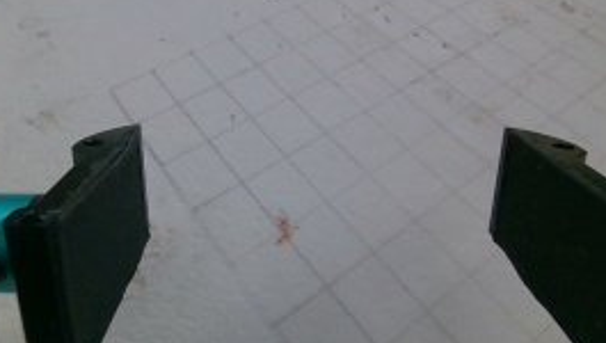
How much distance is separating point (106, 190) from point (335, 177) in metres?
0.11

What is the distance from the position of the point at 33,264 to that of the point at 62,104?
150 millimetres

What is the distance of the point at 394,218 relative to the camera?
0.17m

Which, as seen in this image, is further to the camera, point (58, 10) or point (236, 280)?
point (58, 10)

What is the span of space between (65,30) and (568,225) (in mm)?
222

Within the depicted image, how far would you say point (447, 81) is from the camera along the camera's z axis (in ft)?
0.71

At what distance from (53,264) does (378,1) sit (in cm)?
21.8

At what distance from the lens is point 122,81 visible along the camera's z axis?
0.21 metres

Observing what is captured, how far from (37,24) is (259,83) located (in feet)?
0.38

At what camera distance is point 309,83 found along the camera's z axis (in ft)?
0.69

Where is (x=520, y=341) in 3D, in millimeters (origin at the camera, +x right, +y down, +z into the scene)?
(63, 50, 153)

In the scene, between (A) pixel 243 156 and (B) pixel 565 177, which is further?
(A) pixel 243 156

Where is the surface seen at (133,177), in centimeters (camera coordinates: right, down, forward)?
(-3.3, 0.1, 9.5)

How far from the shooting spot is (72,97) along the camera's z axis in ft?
0.66

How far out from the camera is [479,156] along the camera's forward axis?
0.19 metres

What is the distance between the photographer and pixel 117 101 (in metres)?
0.20

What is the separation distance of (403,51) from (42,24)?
0.563 feet

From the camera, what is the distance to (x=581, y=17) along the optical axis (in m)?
0.25

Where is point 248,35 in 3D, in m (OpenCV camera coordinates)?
(-0.026, -0.064, 0.227)

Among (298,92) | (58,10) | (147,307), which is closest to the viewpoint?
(147,307)

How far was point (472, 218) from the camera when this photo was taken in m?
0.18

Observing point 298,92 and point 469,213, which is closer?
point 469,213

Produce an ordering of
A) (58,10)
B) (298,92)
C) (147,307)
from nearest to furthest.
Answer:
(147,307) < (298,92) < (58,10)
